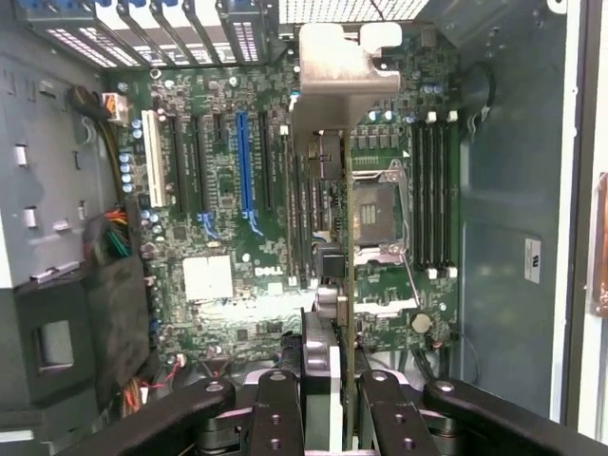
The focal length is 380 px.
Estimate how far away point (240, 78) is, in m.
0.34
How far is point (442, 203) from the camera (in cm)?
36.4
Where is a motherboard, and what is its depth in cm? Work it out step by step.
Location: (235, 216)
Edge pixels: (141, 225), (458, 183)
Apparent size = sqrt((458 - 141)^2 + (225 - 183)^2) = 320 px
True size: about 30.6 cm
Distance = focal length * true size / apparent size = 380 * 30.6 / 320 = 36.3 cm
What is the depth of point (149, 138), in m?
0.33
